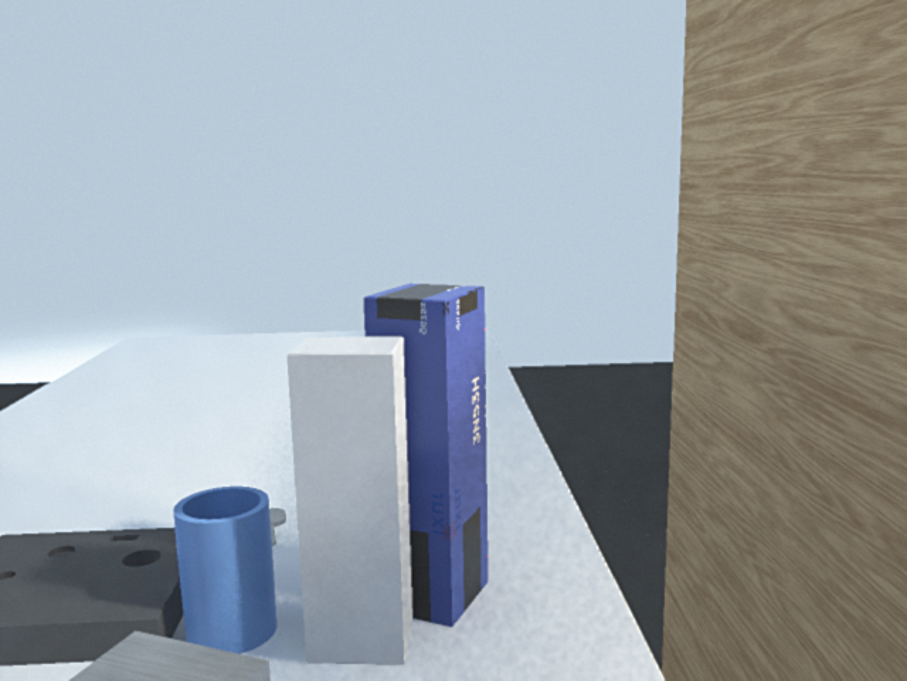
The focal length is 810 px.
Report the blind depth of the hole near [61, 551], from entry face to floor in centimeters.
Approximately 0.4cm
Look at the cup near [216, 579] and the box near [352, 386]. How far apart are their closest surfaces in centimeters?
Approximately 2.3cm
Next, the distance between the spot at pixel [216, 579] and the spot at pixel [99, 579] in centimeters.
Approximately 8.9cm
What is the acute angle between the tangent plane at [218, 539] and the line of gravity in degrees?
Approximately 0 deg
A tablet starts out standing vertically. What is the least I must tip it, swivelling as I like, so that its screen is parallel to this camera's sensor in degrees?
Approximately 12 deg
